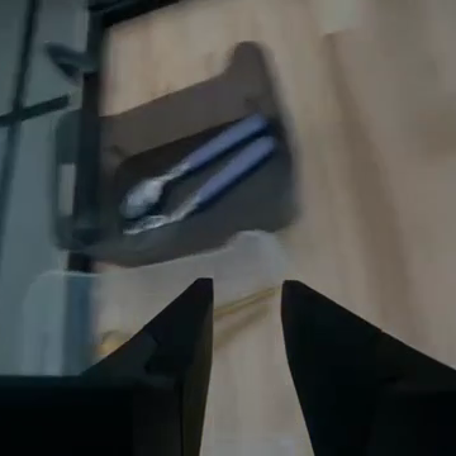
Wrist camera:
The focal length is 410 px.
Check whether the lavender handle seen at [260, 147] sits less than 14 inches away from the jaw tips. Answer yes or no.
Yes.
